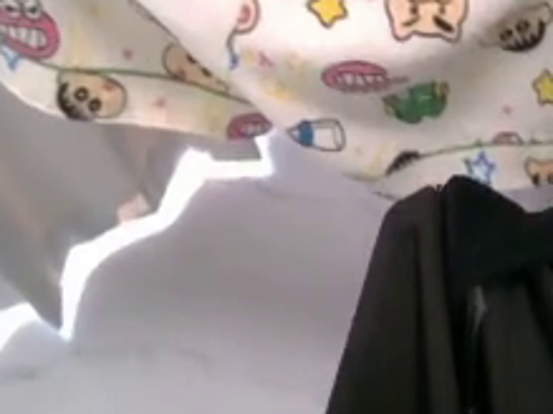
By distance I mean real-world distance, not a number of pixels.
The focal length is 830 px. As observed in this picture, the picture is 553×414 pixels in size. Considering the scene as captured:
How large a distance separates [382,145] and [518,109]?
100 millimetres

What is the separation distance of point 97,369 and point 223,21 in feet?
2.83

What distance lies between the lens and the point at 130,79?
1.956ft

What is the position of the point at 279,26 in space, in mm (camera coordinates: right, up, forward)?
(3, 111, 511)

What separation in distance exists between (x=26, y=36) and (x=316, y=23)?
191 mm

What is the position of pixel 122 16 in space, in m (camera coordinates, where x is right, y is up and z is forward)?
(-0.100, 0.127, 0.565)

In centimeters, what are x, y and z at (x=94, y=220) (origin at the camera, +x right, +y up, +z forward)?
(-27.4, -2.4, 129.8)

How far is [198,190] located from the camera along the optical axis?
1396 millimetres

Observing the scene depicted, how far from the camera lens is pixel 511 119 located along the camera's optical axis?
0.57m

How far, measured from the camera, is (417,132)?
1.939ft

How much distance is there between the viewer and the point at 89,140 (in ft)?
3.98

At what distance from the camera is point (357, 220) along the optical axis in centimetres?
131.4

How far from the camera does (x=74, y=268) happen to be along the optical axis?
51.46 inches

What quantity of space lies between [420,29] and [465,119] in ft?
0.38

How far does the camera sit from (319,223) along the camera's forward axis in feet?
4.35

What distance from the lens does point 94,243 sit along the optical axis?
52.00 inches
